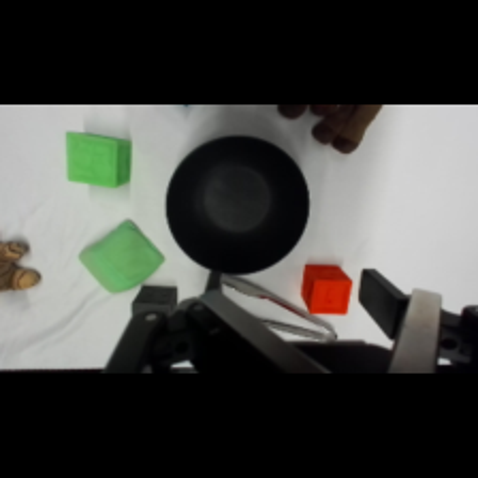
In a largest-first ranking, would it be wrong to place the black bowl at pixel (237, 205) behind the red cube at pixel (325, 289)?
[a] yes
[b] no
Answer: a
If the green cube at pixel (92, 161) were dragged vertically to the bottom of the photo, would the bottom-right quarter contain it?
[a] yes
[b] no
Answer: b
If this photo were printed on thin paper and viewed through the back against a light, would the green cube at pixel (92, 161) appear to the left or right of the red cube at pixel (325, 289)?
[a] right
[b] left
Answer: a
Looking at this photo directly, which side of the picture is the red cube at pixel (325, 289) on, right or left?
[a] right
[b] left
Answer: a
